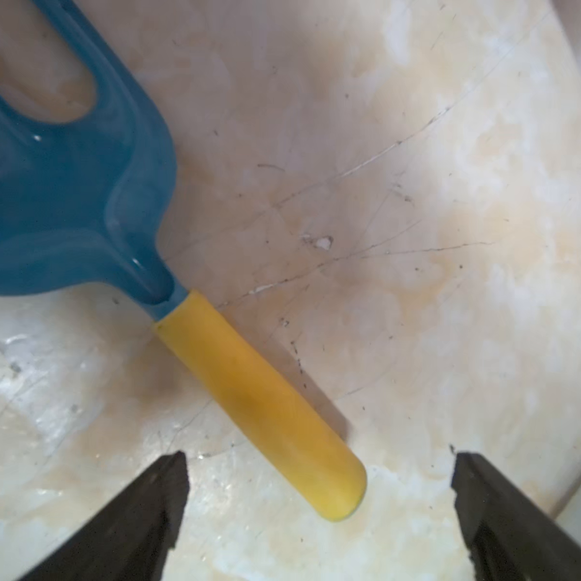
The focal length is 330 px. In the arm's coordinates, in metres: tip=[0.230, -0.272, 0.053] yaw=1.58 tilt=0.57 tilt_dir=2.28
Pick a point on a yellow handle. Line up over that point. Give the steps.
Yellow handle: pixel (276, 418)
Spot straight below the gripper: (289, 433)
Error right in the picture ≈ -0.004 m
Error up in the picture ≈ 0.006 m
Picture right, in the arm's axes = (cos(yaw), sin(yaw)) = (cos(1.58), sin(1.58)) = (-0.009, 1.000)
Picture up, in the arm's axes = (-sin(yaw), cos(yaw)) = (-1.000, -0.009)
Move = error right · picture right + error up · picture up = -0.004 · (-0.009, 1.000) + 0.006 · (-1.000, -0.009) = (-0.006, -0.004) m
New position = tip + move = (0.230, -0.272) + (-0.006, -0.004) = (0.224, -0.276) m
Length of the move = √((-0.006)² + (-0.004)²) = 0.007 m
Lined up to begin with (within 0.02 m)? 0.007 < 0.02, so yes
